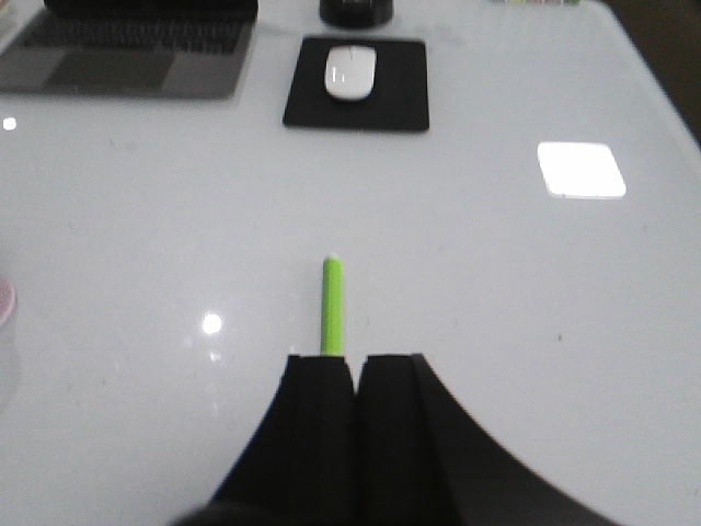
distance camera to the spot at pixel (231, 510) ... 2.9in
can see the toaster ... NO
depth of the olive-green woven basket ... not in the image
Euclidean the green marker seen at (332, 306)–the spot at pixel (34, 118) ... 16.0in
